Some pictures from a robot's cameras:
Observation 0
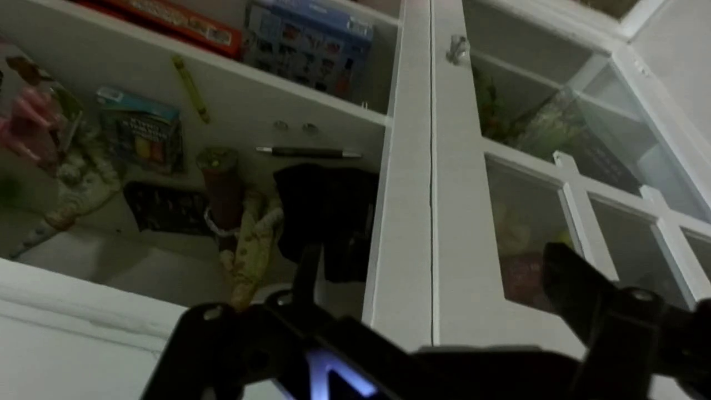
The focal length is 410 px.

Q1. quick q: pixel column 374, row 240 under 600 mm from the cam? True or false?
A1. True

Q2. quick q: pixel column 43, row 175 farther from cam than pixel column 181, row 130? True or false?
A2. True

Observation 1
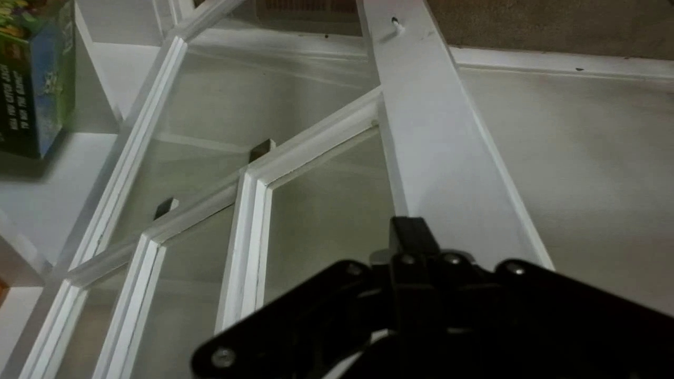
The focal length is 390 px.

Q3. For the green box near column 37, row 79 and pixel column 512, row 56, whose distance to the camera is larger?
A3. pixel column 512, row 56

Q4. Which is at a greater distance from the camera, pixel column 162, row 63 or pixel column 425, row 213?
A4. pixel column 162, row 63

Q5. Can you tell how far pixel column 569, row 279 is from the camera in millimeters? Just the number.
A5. 115

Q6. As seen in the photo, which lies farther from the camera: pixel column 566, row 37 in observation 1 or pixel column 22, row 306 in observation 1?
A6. pixel column 566, row 37 in observation 1

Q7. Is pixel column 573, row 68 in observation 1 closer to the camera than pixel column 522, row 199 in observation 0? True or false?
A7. False

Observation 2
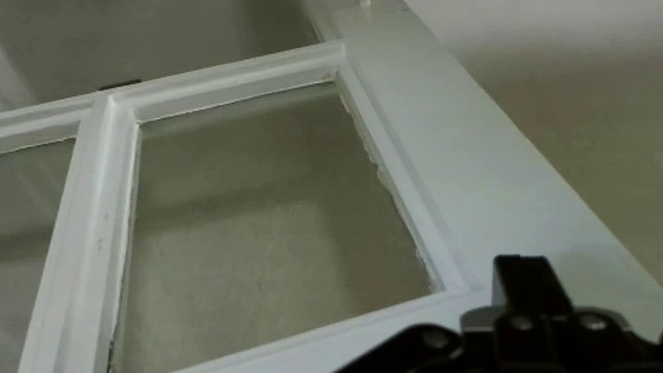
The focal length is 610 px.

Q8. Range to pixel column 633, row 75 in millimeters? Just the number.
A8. 537

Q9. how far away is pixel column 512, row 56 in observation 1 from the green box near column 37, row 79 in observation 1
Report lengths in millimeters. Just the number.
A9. 1000

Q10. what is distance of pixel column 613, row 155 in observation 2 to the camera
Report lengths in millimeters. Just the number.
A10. 450

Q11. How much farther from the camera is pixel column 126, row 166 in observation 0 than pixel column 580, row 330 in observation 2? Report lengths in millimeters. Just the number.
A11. 438

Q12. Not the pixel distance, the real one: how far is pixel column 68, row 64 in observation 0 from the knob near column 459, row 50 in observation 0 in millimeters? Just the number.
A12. 472

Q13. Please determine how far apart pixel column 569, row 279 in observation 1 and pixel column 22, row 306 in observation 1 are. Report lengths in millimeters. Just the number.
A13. 545

